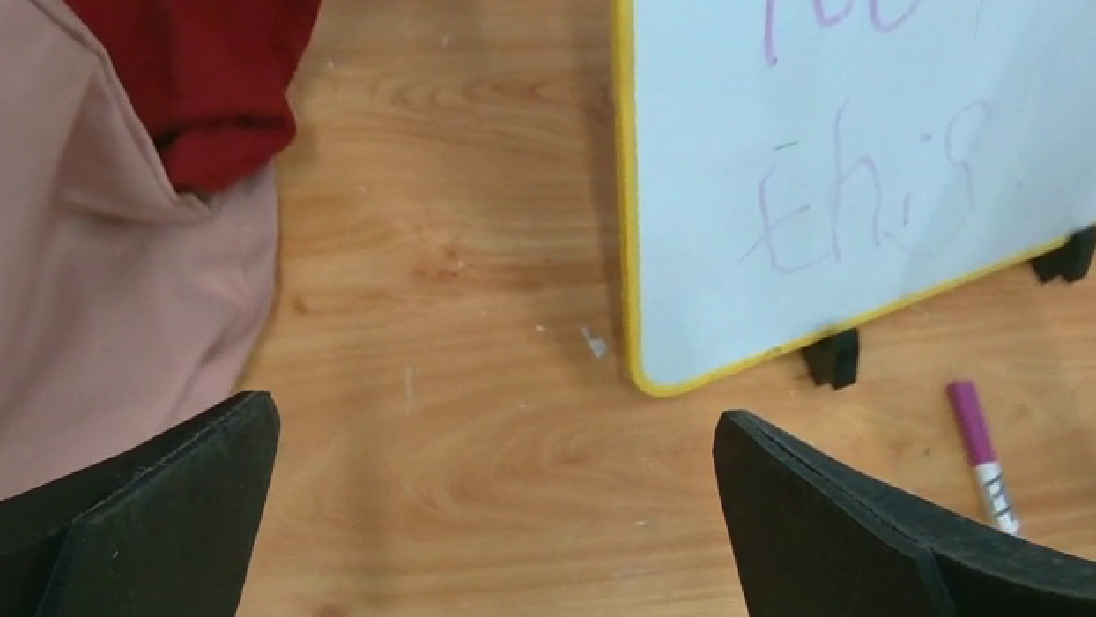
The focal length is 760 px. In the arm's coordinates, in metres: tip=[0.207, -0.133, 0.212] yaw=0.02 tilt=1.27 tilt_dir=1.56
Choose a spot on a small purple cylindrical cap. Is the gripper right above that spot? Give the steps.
Small purple cylindrical cap: pixel (962, 390)
Where the gripper would land: (443, 541)
Offset right in the picture ~ 0.259 m
Offset up in the picture ~ 0.081 m
Picture right, in the arm's axes = (cos(yaw), sin(yaw)) = (cos(0.02), sin(0.02)) = (1.000, 0.020)
Picture up, in the arm's axes = (-sin(yaw), cos(yaw)) = (-0.020, 1.000)
Move = offset right * picture right + offset up * picture up = 0.259 * (1.000, 0.020) + 0.081 * (-0.020, 1.000) = (0.257, 0.086) m
Target = tip + move = (0.207, -0.133) + (0.257, 0.086) = (0.464, -0.047) m
Distance to move = sqrt(0.257**2 + 0.086**2) = 0.271 m
Lined up (within 0.02 m)? 0.271 >= 0.02, so no
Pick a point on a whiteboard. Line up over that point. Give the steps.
Whiteboard: pixel (925, 67)
Where the gripper would land: (443, 541)
Offset right in the picture ~ 0.175 m
Offset up in the picture ~ 0.171 m
Picture right, in the arm's axes = (cos(yaw), sin(yaw)) = (cos(0.02), sin(0.02)) = (1.000, 0.020)
Picture up, in the arm's axes = (-sin(yaw), cos(yaw)) = (-0.020, 1.000)
Move = offset right * picture right + offset up * picture up = 0.175 * (1.000, 0.020) + 0.171 * (-0.020, 1.000) = (0.172, 0.175) m
Target = tip + move = (0.207, -0.133) + (0.172, 0.175) = (0.379, 0.042) m
Distance to move = sqrt(0.172**2 + 0.175**2) = 0.245 m
Lined up already (within 0.02 m)? 0.245 >= 0.02, so no
